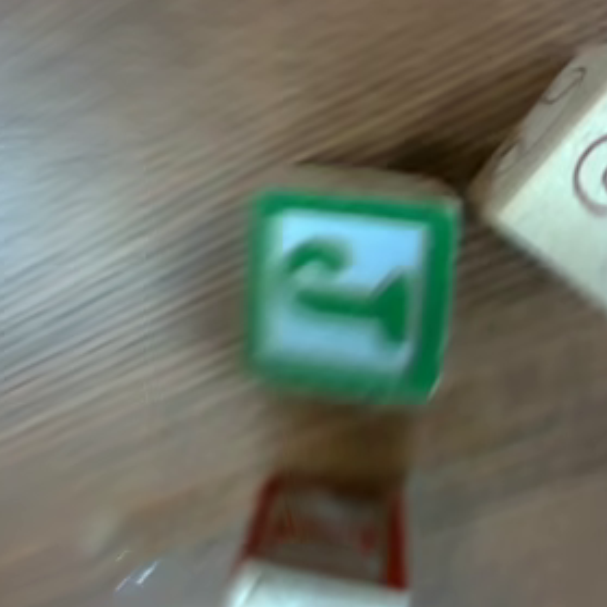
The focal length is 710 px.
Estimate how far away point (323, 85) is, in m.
0.127
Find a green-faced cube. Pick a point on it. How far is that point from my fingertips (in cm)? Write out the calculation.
Where the fingertips would meet: at (274, 496), depth ≈ 9.5 cm
Green-faced cube: at (357, 227), depth ≈ 10.1 cm
Forward = object depth − fingertip depth = 10.1 − 9.5 = 0.6 cm
Right of the fingertips ≈ 1.2 cm
Down from the fingertips ≈ -3.6 cm
Distance = √(forward² + right² + down²) = √(0.6² + 1.2² + (-3.6)²) = 3.8 cm
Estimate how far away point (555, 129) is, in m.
0.098
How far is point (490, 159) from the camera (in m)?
0.121
